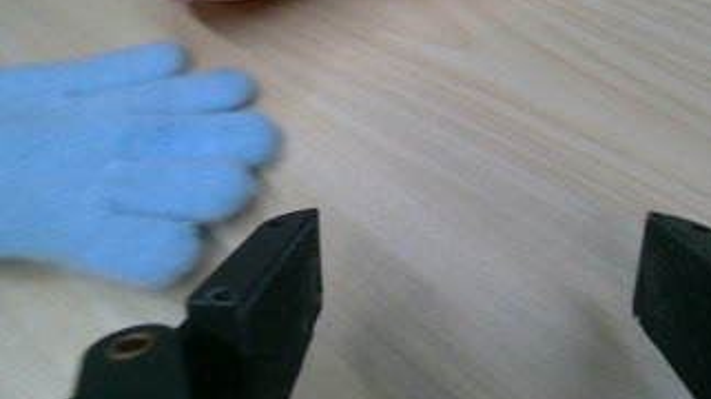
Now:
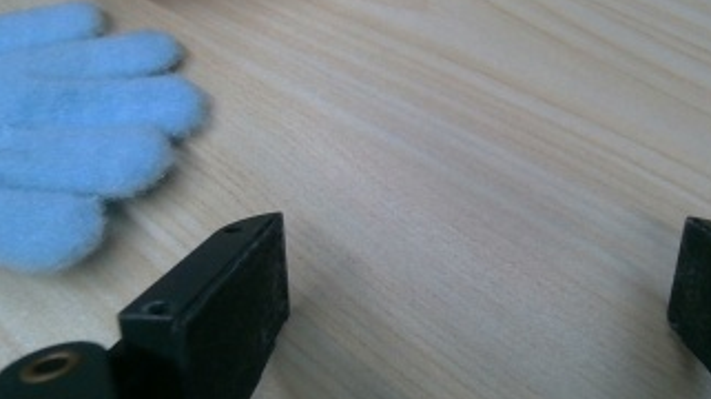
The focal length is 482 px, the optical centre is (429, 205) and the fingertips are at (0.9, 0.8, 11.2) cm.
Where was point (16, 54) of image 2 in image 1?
[116, 91]
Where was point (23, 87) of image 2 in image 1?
[123, 122]
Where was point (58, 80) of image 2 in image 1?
[152, 116]
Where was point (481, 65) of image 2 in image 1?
[524, 101]
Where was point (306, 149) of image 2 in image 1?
[367, 179]
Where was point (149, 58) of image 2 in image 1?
[228, 95]
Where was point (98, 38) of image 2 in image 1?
[182, 76]
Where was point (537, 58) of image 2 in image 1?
[574, 95]
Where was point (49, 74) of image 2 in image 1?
[144, 109]
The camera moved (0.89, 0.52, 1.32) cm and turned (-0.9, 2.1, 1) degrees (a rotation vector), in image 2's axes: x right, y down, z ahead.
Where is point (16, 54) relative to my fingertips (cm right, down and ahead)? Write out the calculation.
Match in image 1: (116, 91)
Lens distortion: small
With the camera's turn undone = (116, 91) rotated by (0.9, -2.1, -1) degrees = (87, 86)
Shift in x = 87 - 16 = 71 px
Pixels from centre = 87 - 429 = -342 px
Depth = (focal length × move right - pixels from centre × move ahead) / shift = (482 × 0.89 - (-342) × 1.32) / 71 = (428.98 - (-451.44)) / 71 = 880.42 / 71 = 12.4 cm
Right of the camera = (x - centre x) × depth / focal length = (16 - 429) × 12.4 / 482 = -10.6 cm
Down from the camera = (y - centre y) × depth / focal length = (54 - 205) × 12.4 / 482 = -3.9 cm
From the fingertips = (right, down, depth) - fingertips = (-10.6, -3.9, 12.4) - (0.9, 0.8, 11.2) = (-11.5, -4.7, 1.2) cm
Is that point where the fingertips would close? no
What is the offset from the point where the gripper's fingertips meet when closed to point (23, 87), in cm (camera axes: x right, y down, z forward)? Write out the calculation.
Match in image 1: (123, 122)
Lens distortion: small
With the camera's turn undone = (123, 122) rotated by (0.9, -2.1, -1) degrees = (95, 118)
Shift in x = 95 - 23 = 72 px
Pixels from centre = 95 - 429 = -334 px
Depth = (focal length × move right - pixels from centre × move ahead) / shift = (482 × 0.89 - (-334) × 1.32) / 72 = (428.98 - (-440.88)) / 72 = 869.86 / 72 = 12.1 cm
Right of the camera = (x - centre x) × depth / focal length = (23 - 429) × 12.1 / 482 = -10.2 cm
Down from the camera = (y - centre y) × depth / focal length = (87 - 205) × 12.1 / 482 = -3.0 cm
From the fingertips = (right, down, depth) - fingertips = (-10.2, -3.0, 12.1) - (0.9, 0.8, 11.2) = (-11.1, -3.8, 0.9) cm
Is that point where the fingertips would close? no
